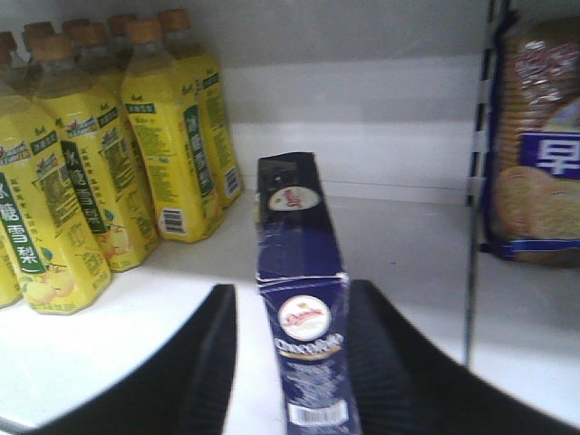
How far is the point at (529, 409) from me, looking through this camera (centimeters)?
6.5 cm
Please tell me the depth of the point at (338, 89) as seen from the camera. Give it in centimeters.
46.5 cm
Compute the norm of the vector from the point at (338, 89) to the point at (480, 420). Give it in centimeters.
43.1 cm
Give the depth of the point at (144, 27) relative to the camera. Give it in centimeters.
39.8 cm
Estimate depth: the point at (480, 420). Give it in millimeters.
61 mm
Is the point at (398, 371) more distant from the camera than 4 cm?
yep
